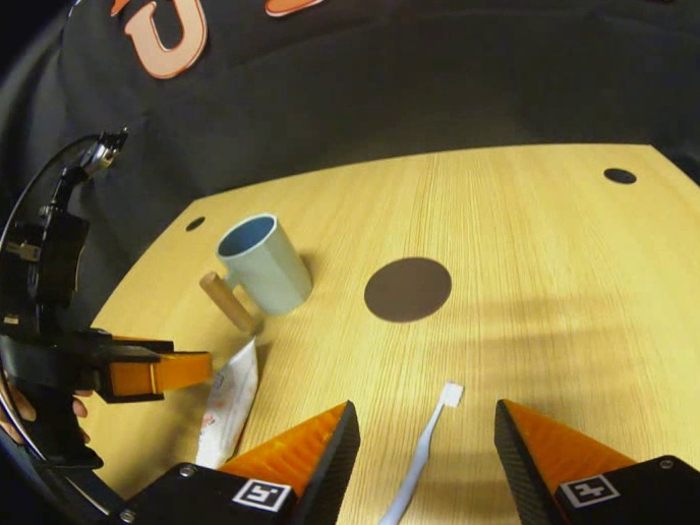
| the coaster at 407,289 depth value | 29.3 cm. |
| the point at 544,229 depth value | 29.2 cm. |
| the toothpaste at 229,403 depth value | 24.5 cm. |
| the white toothbrush at 413,473 depth value | 16.5 cm. |
| the cup at 266,265 depth value | 28.6 cm. |
| the point at 459,445 depth value | 17.2 cm. |
